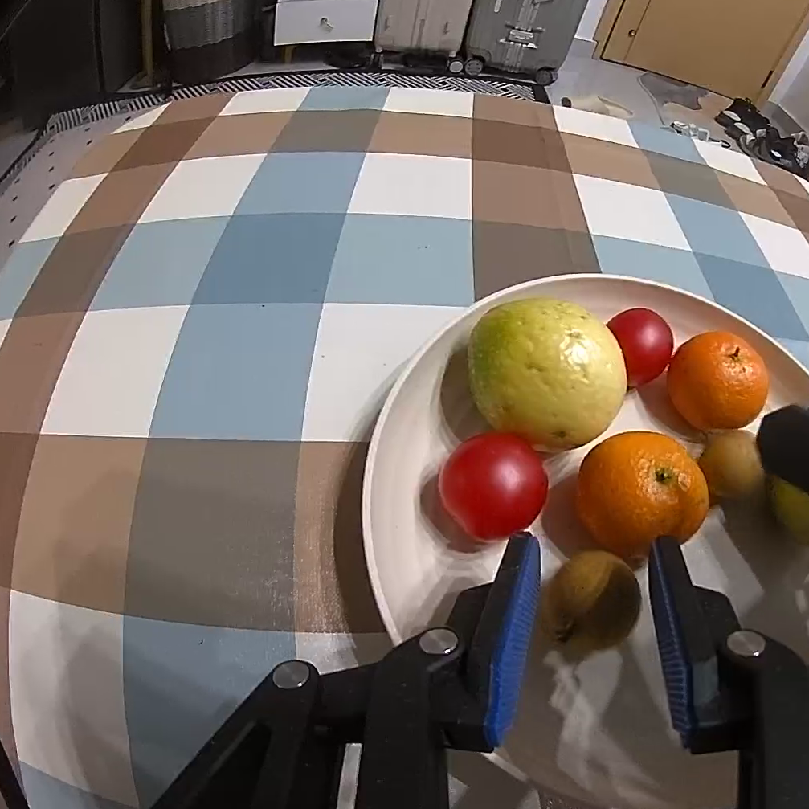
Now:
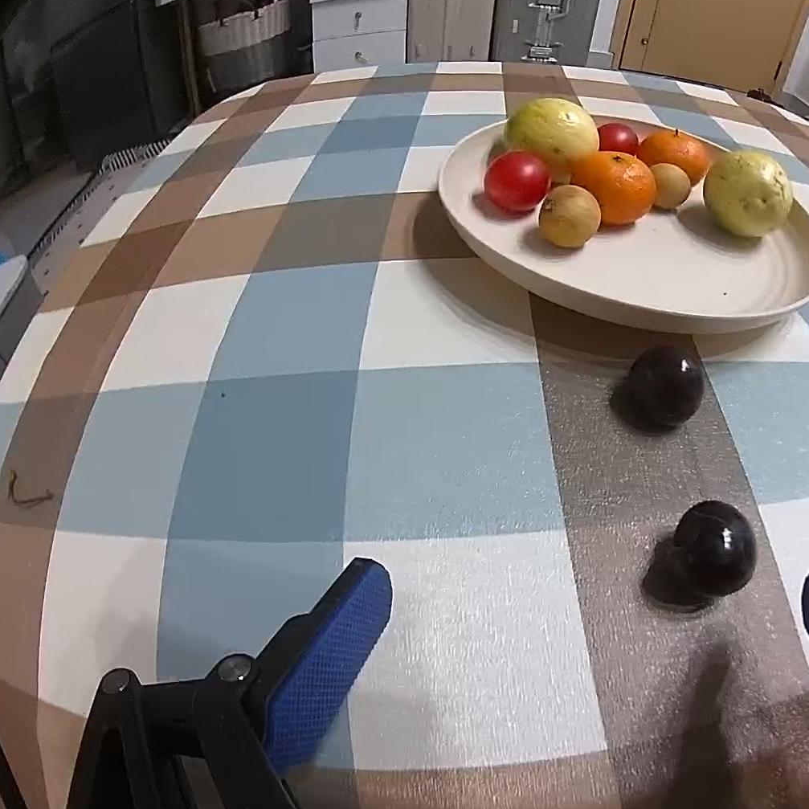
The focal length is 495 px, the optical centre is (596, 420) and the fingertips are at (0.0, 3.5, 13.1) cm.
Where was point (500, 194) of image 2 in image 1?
[464, 520]
